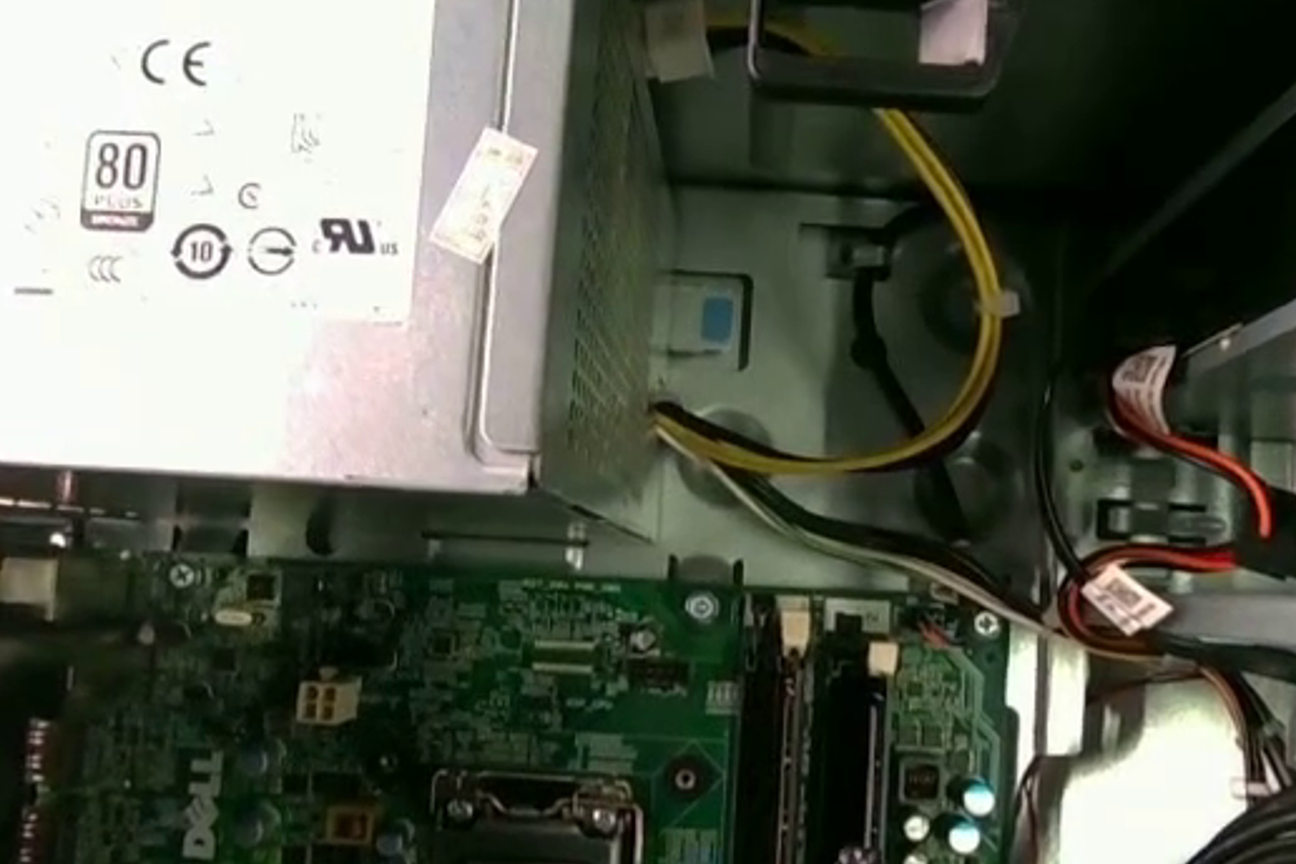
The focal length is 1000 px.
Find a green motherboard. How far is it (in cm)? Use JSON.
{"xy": [370, 807], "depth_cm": 24.5}
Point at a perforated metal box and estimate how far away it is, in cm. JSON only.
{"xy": [297, 362], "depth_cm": 11.4}
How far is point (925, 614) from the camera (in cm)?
25.5
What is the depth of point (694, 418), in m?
0.244
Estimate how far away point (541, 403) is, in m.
0.116
